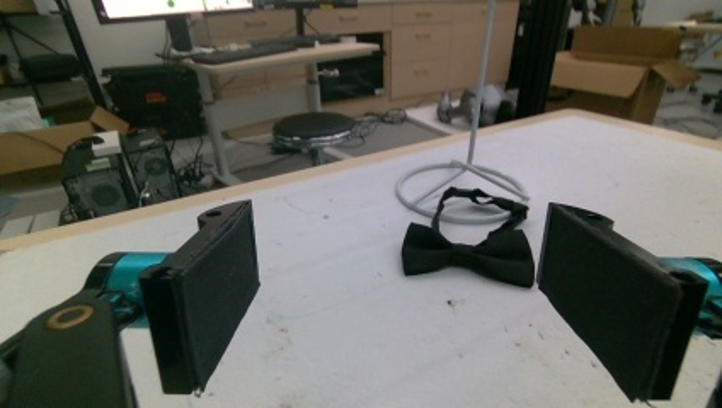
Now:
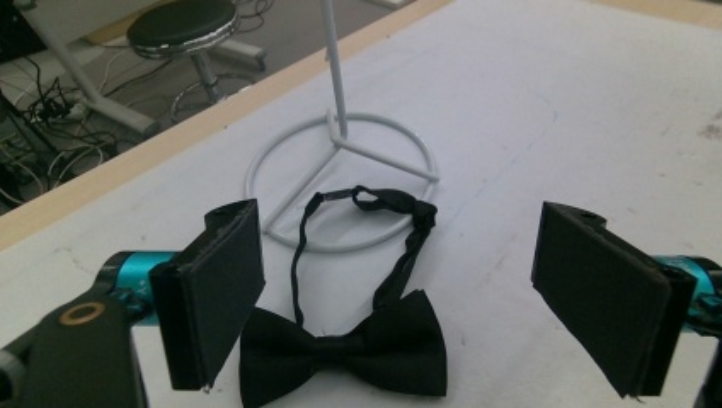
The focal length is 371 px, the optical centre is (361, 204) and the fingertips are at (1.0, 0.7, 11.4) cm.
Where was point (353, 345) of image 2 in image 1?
[476, 249]
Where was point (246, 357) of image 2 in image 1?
[407, 246]
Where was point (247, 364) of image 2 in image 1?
[407, 250]
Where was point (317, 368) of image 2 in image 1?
[450, 261]
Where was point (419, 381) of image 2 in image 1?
[516, 275]
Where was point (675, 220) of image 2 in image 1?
[704, 243]
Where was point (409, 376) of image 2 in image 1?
[510, 270]
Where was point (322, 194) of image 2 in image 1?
[455, 188]
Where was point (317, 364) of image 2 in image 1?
[453, 256]
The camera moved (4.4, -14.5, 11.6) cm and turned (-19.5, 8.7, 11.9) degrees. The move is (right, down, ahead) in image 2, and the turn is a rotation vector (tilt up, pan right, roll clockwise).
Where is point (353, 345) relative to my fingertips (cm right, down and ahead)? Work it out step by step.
In image 1: (476, 249)
Lens distortion: small
With the camera's turn undone = (476, 249) rotated by (19.5, -8.7, -11.9) degrees = (412, 104)
Shift in y = 104 - 345 = -241 px
Pixels from centre = 104 - 204 = -100 px
Depth = (focal length * move down - pixels from centre * move ahead) / shift = (371 * (-14.5) - (-100) * 11.6) / (-241) = (-5379.5 - (-1160)) / (-241) = -4219.5 / (-241) = 17.5 cm
Right of the camera = (x - centre x) * depth / focal length = (353 - 361) * 17.5 / 371 = -0.4 cm
Down from the camera = (y - centre y) * depth / focal length = (345 - 204) * 17.5 / 371 = 6.7 cm
Offset = (right, down, depth) - fingertips = (-0.4, 6.7, 17.5) - (1.0, 0.7, 11.4) = (-1.4, 6.0, 6.1) cm
Is that point where the fingertips would close? no
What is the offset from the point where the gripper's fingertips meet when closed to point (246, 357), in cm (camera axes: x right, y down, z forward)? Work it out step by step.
In image 1: (407, 246)
Lens distortion: small
With the camera's turn undone = (407, 246) rotated by (19.5, -8.7, -11.9) degrees = (345, 114)
Shift in y = 114 - 357 = -243 px
Pixels from centre = 114 - 204 = -90 px
Depth = (focal length * move down - pixels from centre * move ahead) / shift = (371 * (-14.5) - (-90) * 11.6) / (-243) = (-5379.5 - (-1044)) / (-243) = -4335.5 / (-243) = 17.8 cm
Right of the camera = (x - centre x) * depth / focal length = (246 - 361) * 17.8 / 371 = -5.5 cm
Down from the camera = (y - centre y) * depth / focal length = (357 - 204) * 17.8 / 371 = 7.3 cm
Offset = (right, down, depth) - fingertips = (-5.5, 7.3, 17.8) - (1.0, 0.7, 11.4) = (-6.5, 6.6, 6.4) cm
Is that point where the fingertips would close? no
